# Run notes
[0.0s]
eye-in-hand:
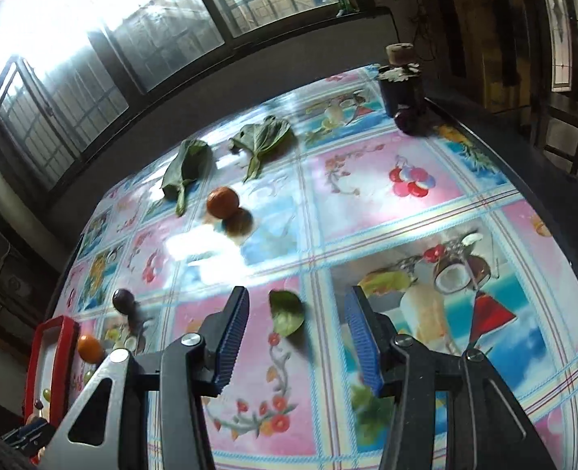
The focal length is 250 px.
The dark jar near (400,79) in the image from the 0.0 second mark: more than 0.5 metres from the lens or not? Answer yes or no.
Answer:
No.
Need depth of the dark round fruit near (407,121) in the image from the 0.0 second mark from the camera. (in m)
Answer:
Its depth is about 0.234 metres.
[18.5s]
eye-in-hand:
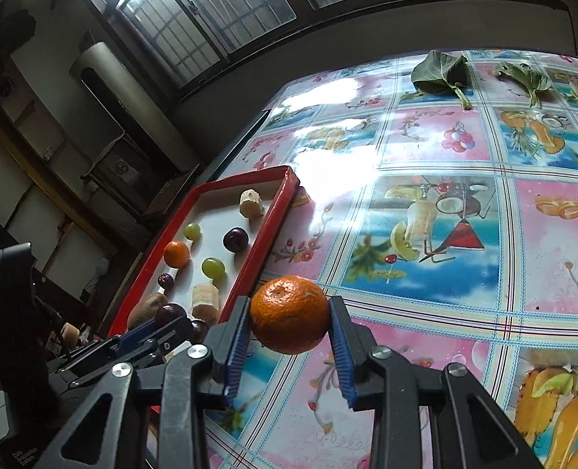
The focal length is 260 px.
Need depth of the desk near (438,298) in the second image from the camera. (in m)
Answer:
Approximately 0.152 metres.
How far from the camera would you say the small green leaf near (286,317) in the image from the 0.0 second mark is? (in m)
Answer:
Close to 0.164 metres.
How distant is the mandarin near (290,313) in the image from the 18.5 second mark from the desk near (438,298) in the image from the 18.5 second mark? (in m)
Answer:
Roughly 0.115 metres in a straight line.
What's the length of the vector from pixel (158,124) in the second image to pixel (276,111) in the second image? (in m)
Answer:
It's about 1.559 metres.
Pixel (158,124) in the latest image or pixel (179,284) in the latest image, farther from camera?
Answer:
Pixel (158,124) in the latest image, by depth.
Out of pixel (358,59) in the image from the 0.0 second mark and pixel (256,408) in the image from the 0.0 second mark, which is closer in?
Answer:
Pixel (256,408) in the image from the 0.0 second mark is in front.
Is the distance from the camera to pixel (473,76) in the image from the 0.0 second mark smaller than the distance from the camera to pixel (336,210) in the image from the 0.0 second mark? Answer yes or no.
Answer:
No.
